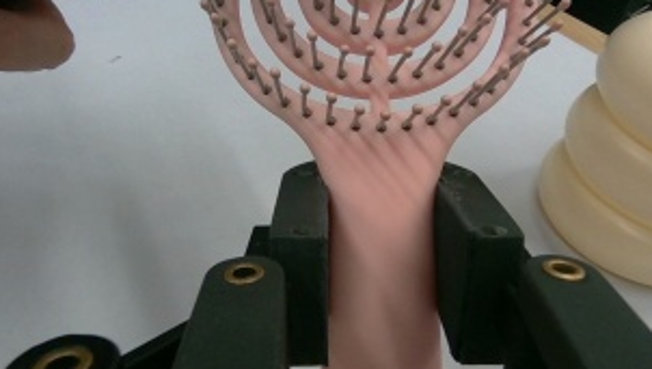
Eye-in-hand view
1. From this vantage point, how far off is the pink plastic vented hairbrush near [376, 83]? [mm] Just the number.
100
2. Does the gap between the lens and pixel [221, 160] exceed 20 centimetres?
Yes.
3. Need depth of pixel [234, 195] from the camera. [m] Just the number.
0.236
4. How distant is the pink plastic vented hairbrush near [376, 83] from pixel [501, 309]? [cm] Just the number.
5.2
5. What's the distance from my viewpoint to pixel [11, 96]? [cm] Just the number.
27.8
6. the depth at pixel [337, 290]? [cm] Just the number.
9.6
